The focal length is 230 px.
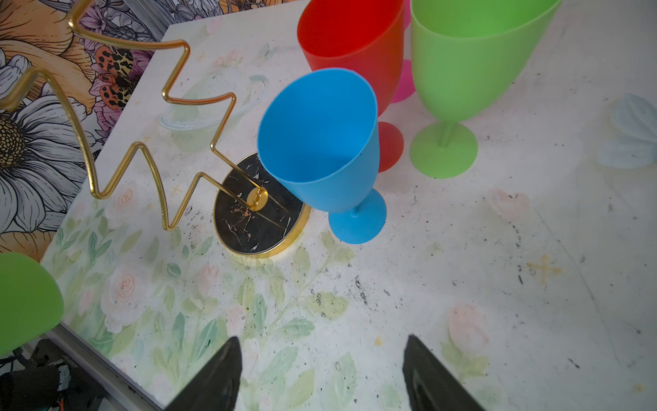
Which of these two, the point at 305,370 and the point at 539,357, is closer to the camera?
the point at 539,357

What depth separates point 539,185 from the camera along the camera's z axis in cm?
24.2

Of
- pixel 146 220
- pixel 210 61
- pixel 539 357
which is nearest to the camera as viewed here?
pixel 539 357

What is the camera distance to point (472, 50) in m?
0.135

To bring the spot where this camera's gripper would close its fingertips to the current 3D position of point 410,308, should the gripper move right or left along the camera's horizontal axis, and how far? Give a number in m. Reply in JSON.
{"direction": "right", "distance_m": 0.096}

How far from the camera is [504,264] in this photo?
232mm

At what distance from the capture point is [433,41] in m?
0.143

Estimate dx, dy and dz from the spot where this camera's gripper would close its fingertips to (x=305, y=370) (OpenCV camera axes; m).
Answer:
(-0.018, 0.112, 0.169)

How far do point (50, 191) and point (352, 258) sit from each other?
2.395 ft

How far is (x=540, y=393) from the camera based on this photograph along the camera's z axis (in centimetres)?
19.7

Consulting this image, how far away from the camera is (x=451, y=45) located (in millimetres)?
137

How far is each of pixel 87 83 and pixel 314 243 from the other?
711 millimetres

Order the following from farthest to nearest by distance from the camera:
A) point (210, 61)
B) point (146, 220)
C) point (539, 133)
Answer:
point (210, 61) → point (146, 220) → point (539, 133)

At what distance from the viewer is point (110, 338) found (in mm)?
374

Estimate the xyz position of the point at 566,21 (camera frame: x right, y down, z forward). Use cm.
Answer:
(30.1, -22.7, 28.5)

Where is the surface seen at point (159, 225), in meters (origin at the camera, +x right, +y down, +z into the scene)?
(-0.293, 0.012, 0.414)

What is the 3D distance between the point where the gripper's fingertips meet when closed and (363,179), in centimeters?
10.5

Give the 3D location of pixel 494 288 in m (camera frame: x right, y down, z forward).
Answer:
(0.172, 0.065, 0.229)

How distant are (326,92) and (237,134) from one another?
29.7 cm

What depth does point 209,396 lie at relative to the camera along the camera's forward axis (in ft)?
0.220

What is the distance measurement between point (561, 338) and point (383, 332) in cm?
15.3

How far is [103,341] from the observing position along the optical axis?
37.6cm

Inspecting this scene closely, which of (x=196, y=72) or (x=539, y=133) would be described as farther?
(x=196, y=72)

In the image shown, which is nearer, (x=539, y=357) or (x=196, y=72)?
(x=539, y=357)

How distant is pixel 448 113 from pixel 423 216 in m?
0.114

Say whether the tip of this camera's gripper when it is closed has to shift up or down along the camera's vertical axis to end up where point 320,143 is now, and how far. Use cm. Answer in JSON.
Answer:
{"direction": "up", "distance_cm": 11.4}

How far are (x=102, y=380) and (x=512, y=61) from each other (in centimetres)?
58.5
